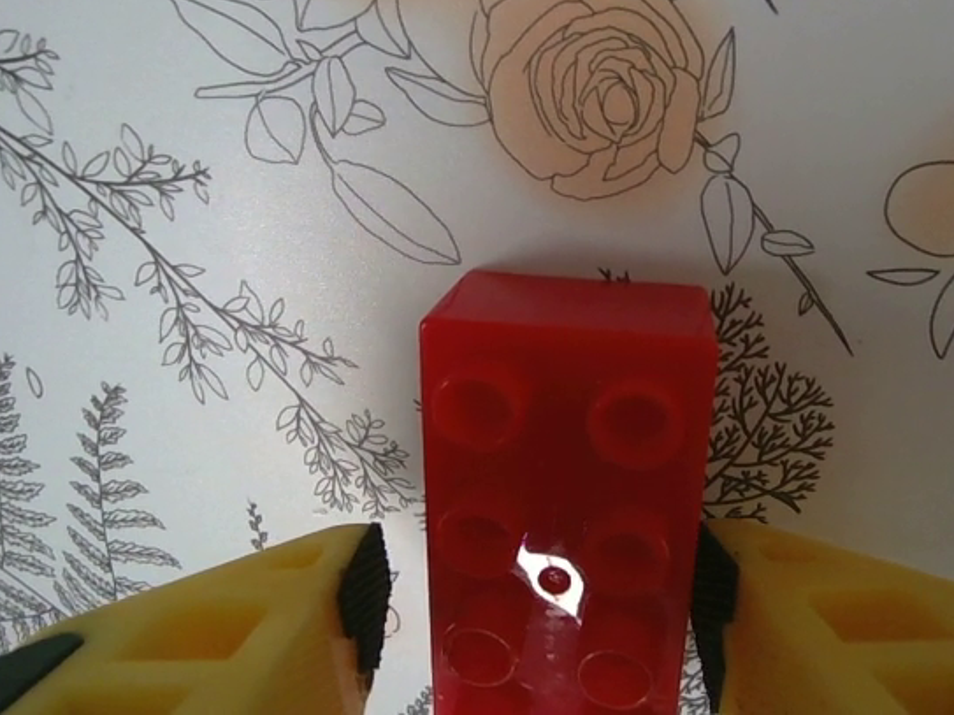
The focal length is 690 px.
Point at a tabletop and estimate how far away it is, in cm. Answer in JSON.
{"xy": [194, 30], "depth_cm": 8.8}
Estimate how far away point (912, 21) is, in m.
0.07
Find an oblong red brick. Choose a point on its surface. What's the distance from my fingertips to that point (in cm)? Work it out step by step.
Where the fingertips would meet: at (539, 554), depth ≈ 9.3 cm
Oblong red brick: at (564, 434), depth ≈ 7.4 cm
Forward = object depth − fingertip depth = 7.4 − 9.3 = -1.9 cm
Right of the fingertips ≈ 0.2 cm
Down from the fingertips ≈ -2.0 cm
Distance = √(forward² + right² + down²) = √((-1.9)² + 0.2² + (-2.0)²) = 2.8 cm
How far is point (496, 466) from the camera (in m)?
0.08
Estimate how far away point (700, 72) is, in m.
0.08
